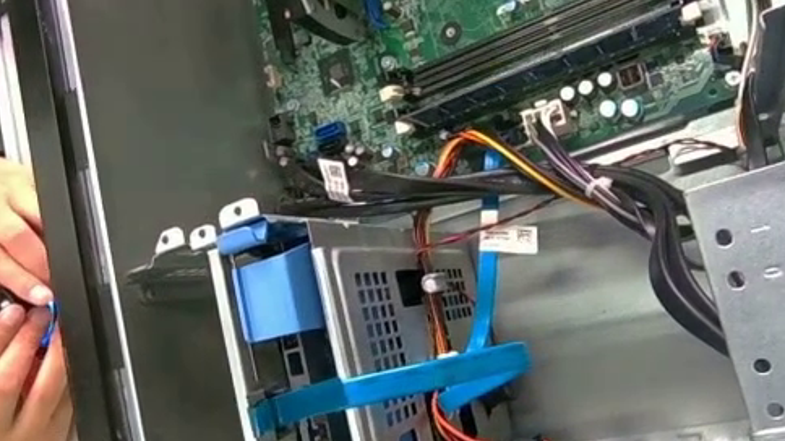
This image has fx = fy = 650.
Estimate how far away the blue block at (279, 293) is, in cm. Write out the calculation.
True span ≈ 2.8 cm
Edges: (237, 303), (317, 285)
Span in pixels = √((317 − 237)² + (303 − 285)²) = 82 px
Depth = focal length × true span ÷ span in pixels = 650 × 2.8 ÷ 82 = 22.2 cm
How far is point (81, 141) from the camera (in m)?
0.244
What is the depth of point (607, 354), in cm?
32.2
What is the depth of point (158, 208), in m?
0.276
